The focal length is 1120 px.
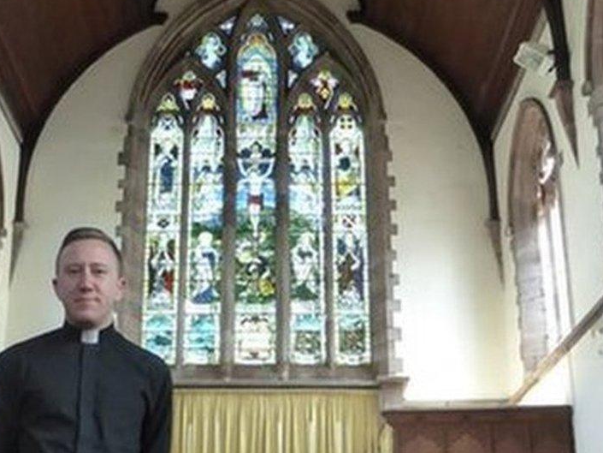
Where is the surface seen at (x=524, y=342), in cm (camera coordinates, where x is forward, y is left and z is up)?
(980, -193, -100)

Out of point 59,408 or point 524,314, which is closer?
point 59,408

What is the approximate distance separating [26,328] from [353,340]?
304 cm

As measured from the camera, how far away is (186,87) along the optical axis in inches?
450

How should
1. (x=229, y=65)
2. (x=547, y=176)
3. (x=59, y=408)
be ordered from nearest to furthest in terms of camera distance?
1. (x=59, y=408)
2. (x=547, y=176)
3. (x=229, y=65)

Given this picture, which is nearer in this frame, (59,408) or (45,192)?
(59,408)

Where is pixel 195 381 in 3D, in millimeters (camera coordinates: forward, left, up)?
(10278, 971, -1418)

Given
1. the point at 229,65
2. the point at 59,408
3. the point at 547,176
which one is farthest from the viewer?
the point at 229,65

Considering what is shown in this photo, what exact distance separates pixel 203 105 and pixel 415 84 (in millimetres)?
2156

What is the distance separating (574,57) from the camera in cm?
821

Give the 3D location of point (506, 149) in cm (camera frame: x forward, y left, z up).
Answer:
(1041, -189, 71)

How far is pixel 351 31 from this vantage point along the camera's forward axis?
11.5 meters

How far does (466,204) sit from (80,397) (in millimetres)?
9327

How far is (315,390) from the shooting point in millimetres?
10223

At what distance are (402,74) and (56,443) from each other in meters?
9.92

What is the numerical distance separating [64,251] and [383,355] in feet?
28.4

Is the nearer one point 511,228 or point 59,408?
point 59,408

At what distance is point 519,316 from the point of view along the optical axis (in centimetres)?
993

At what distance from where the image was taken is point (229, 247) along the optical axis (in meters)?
10.8

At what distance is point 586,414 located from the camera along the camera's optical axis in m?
7.89

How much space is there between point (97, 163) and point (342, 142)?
245 centimetres

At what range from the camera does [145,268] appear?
10784 mm

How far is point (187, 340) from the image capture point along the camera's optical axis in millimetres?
10587
